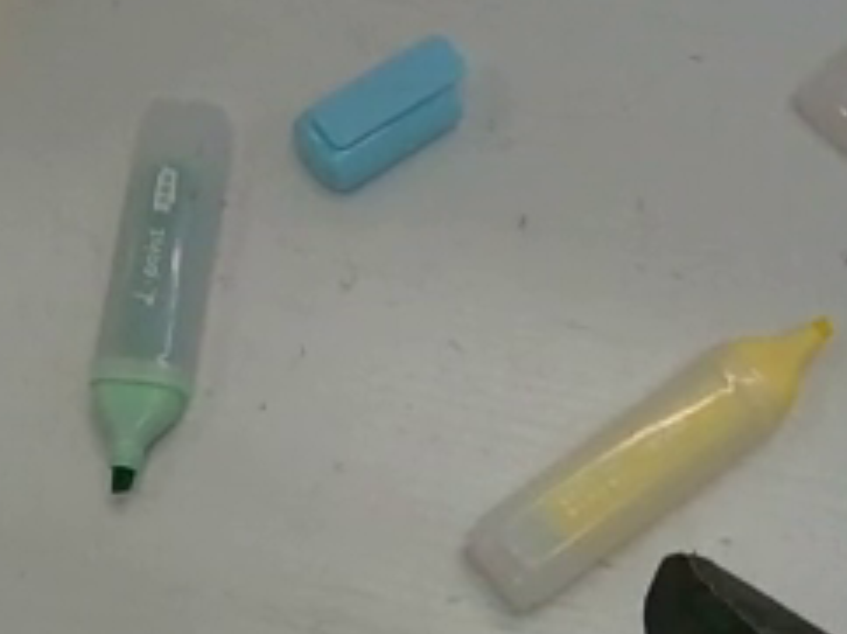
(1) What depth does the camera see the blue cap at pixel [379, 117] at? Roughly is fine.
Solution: 0.34 m.
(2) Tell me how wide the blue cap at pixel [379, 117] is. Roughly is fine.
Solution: 0.02 m.
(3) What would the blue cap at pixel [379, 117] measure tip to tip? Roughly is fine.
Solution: 0.05 m.
